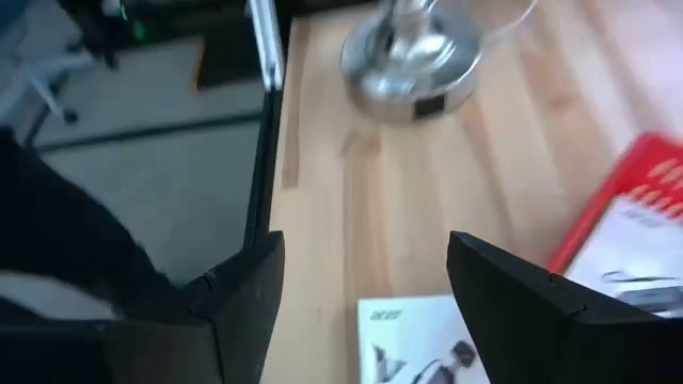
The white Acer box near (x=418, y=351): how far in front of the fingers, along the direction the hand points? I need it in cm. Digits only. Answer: 6.8
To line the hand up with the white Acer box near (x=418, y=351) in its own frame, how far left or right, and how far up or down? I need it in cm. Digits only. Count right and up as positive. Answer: (+3.8, -11.0)
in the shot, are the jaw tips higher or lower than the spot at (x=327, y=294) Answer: higher
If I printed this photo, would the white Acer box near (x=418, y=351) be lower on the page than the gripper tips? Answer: yes
